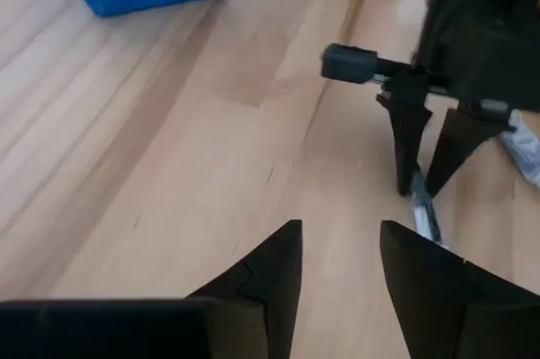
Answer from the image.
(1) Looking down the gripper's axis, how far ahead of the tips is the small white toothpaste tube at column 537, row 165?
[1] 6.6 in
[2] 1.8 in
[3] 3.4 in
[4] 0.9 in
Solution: 1
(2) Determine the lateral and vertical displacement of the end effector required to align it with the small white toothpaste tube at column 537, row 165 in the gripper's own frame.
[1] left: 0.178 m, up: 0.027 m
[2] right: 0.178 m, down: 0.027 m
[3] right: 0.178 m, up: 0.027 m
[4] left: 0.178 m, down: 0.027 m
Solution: 2
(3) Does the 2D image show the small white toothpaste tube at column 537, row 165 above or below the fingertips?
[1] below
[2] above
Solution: 2
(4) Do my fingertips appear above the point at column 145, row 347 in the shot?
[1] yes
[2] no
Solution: 1
